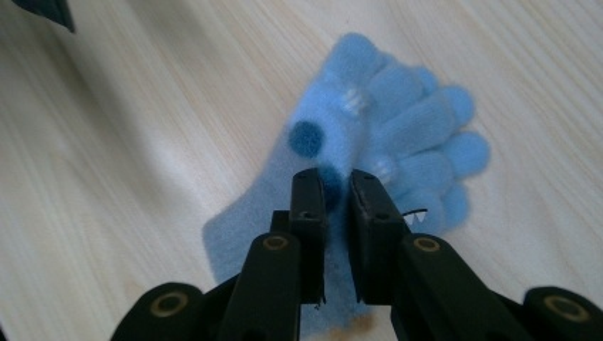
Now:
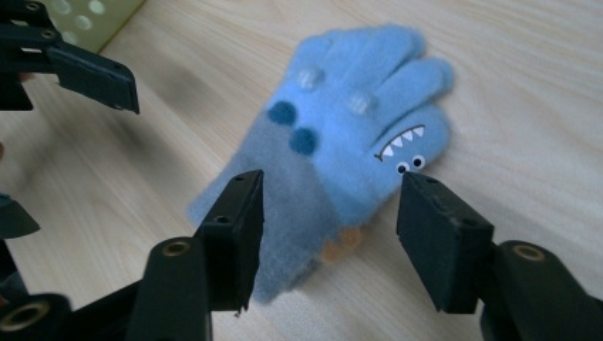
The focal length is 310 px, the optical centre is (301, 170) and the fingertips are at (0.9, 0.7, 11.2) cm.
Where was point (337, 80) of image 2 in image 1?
[377, 126]
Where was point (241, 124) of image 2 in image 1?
[253, 124]
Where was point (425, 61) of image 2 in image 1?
[465, 136]
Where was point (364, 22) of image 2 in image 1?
[421, 57]
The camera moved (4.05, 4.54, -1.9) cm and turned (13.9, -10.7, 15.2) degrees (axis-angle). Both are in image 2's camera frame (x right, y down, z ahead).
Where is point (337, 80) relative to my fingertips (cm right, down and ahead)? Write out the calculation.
In image 1: (377, 126)
Lens distortion: small
Without the rotation = (377, 126) rotated by (-13.9, 10.7, -15.2) degrees = (435, 173)
Disparity in x = 435 - 337 = 98 px
Pixels from centre = 435 - 301 = 134 px
Depth = (focal length × move right - pixels from centre × move ahead) / disparity = (310 × 4.05 - 134 × (-1.9)) / 98 = (1255.5 - (-254.6)) / 98 = 1510.1 / 98 = 15.4 cm
Right of the camera = (x - centre x) × depth / focal length = (337 - 301) × 15.4 / 310 = 1.8 cm
Down from the camera = (y - centre y) × depth / focal length = (80 - 170) × 15.4 / 310 = -4.5 cm
From the fingertips = (right, down, depth) - fingertips = (1.8, -4.5, 15.4) - (0.9, 0.7, 11.2) = (0.9, -5.2, 4.2) cm
Would closing now pinch that exact spot? no
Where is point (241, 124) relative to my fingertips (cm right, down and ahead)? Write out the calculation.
In image 1: (253, 124)
Lens distortion: small
Without the rotation = (253, 124) rotated by (-13.9, 10.7, -15.2) degrees = (311, 205)
Disparity in y = 205 - 124 = 81 px
Pixels from centre = 205 - 170 = 35 px
Depth = (focal length × move down - pixels from centre × move ahead) / disparity = (310 × 4.54 - 35 × (-1.9)) / 81 = (1407.4 - (-66.5)) / 81 = 1473.9 / 81 = 18.2 cm
Right of the camera = (x - centre x) × depth / focal length = (241 - 301) × 18.2 / 310 = -3.5 cm
Down from the camera = (y - centre y) × depth / focal length = (124 - 170) × 18.2 / 310 = -2.7 cm
From the fingertips = (right, down, depth) - fingertips = (-3.5, -2.7, 18.2) - (0.9, 0.7, 11.2) = (-4.4, -3.4, 7.0) cm
Would closing now pinch that exact spot? no
